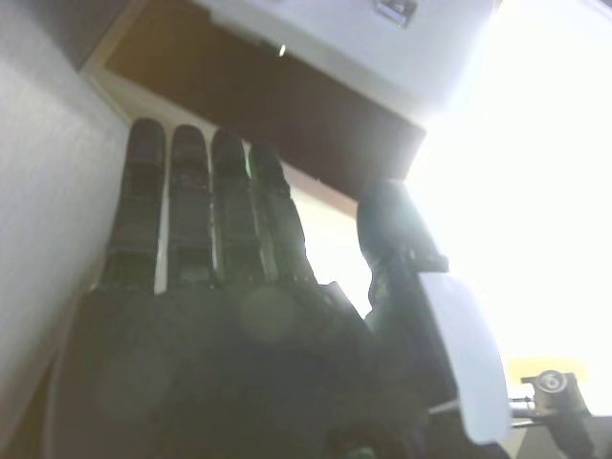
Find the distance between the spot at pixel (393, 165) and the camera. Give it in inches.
9.2 in
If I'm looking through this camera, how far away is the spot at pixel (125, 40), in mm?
221 mm
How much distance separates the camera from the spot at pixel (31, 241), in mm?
249 mm
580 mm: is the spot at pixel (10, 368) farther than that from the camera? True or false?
false
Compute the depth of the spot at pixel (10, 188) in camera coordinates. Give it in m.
0.209 m
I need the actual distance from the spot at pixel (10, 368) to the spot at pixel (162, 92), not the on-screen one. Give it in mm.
318 mm
